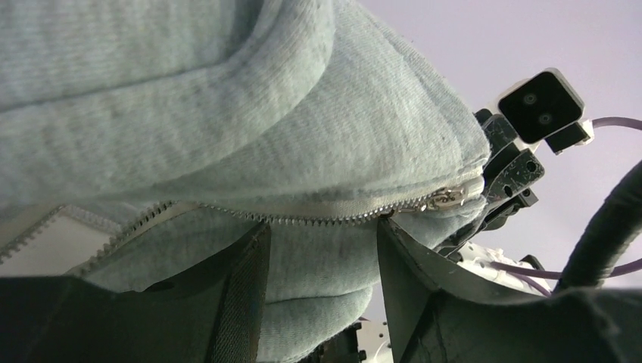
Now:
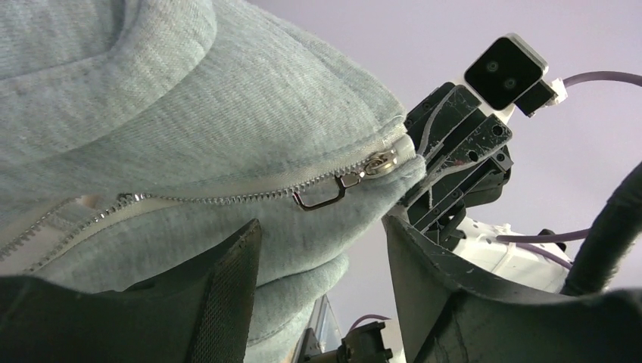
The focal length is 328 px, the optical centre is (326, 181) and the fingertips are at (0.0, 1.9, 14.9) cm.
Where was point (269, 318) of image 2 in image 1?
[295, 342]
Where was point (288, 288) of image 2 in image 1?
[319, 312]
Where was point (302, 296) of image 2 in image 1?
[332, 324]
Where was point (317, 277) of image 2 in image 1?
[349, 305]
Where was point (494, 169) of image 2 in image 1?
[518, 203]
